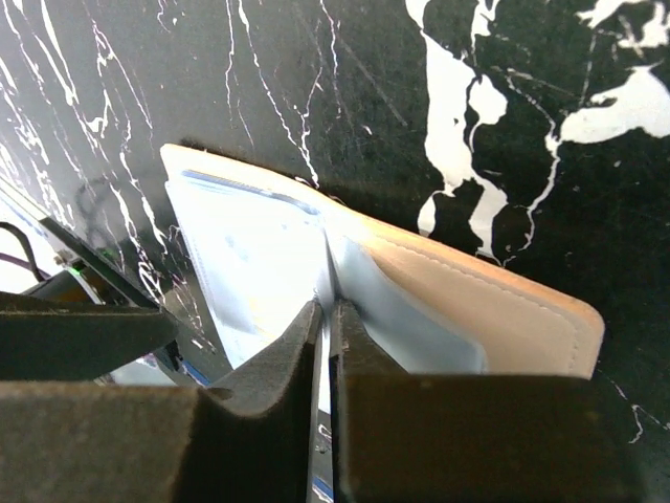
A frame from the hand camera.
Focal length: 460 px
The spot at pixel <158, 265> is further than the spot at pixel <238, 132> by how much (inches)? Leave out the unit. 4.9
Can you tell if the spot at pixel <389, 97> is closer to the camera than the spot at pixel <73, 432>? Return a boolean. false
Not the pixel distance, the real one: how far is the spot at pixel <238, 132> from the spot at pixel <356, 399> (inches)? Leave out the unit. 4.8
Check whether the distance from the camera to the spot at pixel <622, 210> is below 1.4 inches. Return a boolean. false
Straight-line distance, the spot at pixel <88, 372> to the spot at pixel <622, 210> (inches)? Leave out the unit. 7.3
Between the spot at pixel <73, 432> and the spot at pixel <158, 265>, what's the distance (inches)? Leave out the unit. 9.9
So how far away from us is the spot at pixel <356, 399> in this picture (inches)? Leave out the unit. 1.5
